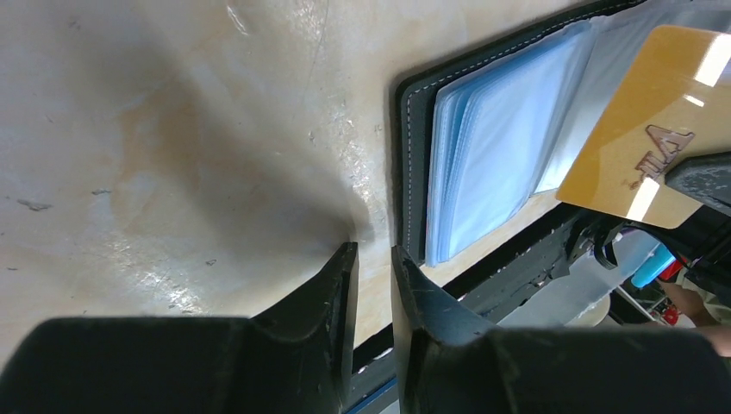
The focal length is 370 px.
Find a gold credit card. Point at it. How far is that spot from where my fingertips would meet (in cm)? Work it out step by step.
Where the fingertips would meet: pixel (371, 255), depth ≈ 14.9 cm
Gold credit card: pixel (663, 124), depth ≈ 13.8 cm
Forward = object depth − fingertip depth = 13.8 − 14.9 = -1.1 cm
Right of the fingertips ≈ 10.9 cm
Down from the fingertips ≈ -5.0 cm
Straight-line distance = √(forward² + right² + down²) = √((-1.1)² + 10.9² + (-5.0)²) = 12.0 cm
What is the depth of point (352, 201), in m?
0.132
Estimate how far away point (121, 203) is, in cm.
8.6
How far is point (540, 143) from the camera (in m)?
0.164
